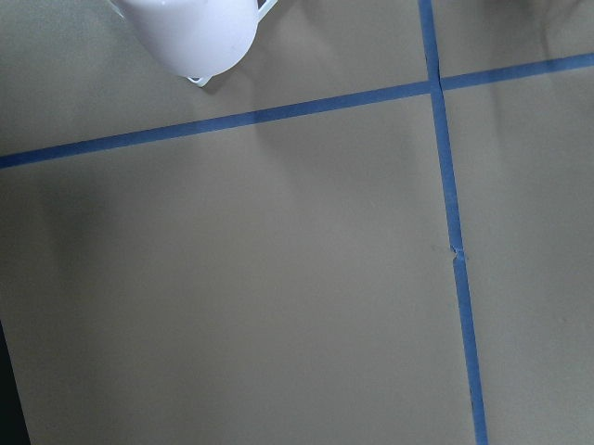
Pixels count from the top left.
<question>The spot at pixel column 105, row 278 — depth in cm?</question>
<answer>36.7</answer>
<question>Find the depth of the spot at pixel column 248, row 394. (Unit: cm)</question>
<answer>37.2</answer>
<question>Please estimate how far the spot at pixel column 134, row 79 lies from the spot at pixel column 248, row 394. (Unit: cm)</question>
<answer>28.0</answer>
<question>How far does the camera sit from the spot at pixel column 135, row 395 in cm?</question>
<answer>37.6</answer>
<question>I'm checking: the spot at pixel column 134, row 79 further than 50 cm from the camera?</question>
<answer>no</answer>
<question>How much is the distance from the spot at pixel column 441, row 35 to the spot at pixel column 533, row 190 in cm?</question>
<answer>14.2</answer>
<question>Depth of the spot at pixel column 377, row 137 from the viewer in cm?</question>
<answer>34.5</answer>
